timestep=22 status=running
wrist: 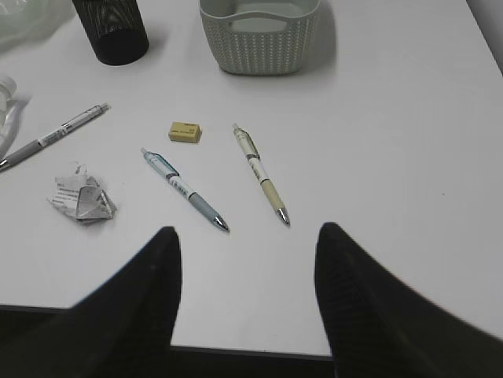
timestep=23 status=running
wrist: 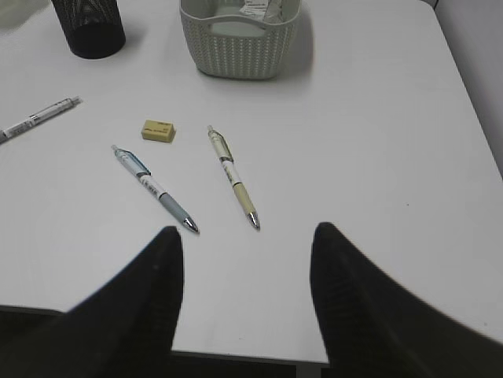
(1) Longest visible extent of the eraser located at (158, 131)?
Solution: ~3.6cm
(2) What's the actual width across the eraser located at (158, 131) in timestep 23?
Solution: ~2.3cm
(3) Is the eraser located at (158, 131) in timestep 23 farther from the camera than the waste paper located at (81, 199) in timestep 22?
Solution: Yep
